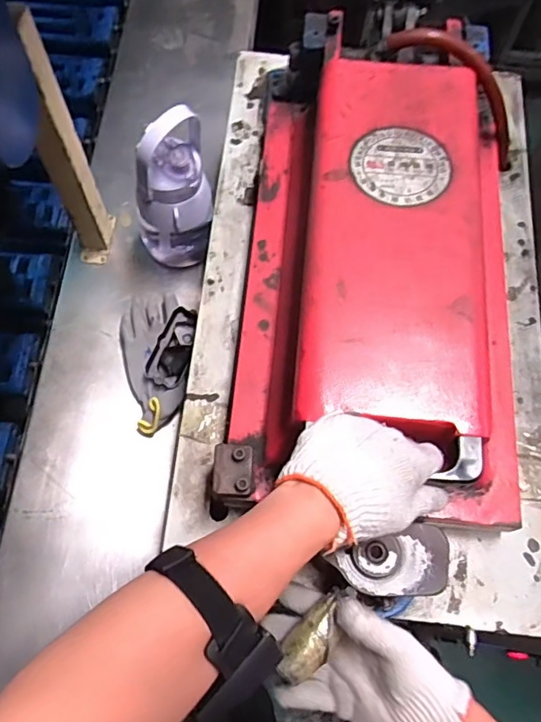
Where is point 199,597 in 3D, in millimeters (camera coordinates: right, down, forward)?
(-40, 133, 292)

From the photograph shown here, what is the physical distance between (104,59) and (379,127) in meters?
0.690

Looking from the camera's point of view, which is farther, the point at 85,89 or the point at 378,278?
the point at 85,89

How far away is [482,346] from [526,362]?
0.173 metres

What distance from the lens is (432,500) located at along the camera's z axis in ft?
1.415

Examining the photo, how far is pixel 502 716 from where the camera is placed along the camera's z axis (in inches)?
55.33

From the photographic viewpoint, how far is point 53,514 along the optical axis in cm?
67.6

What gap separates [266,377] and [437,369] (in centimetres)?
16.9

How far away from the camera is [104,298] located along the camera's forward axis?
819 mm

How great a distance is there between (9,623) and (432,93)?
30.15 inches

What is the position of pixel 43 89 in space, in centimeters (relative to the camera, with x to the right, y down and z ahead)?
(-24.4, -28.6, 61.3)

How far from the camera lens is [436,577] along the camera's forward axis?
455mm

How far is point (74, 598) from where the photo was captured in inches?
24.76

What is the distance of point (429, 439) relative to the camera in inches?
17.72

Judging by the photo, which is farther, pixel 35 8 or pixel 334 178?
pixel 35 8

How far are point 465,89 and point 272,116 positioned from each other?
0.750 feet

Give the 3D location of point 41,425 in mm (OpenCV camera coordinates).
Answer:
(-309, 89, 721)

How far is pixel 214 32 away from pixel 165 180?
51.7 centimetres

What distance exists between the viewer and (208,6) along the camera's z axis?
3.576 feet

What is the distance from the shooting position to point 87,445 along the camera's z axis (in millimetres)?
718

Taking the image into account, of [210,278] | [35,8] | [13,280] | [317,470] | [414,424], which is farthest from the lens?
[35,8]

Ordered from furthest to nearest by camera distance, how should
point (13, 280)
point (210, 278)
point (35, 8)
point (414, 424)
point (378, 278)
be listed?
point (35, 8)
point (13, 280)
point (210, 278)
point (378, 278)
point (414, 424)

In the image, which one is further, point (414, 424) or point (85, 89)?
point (85, 89)
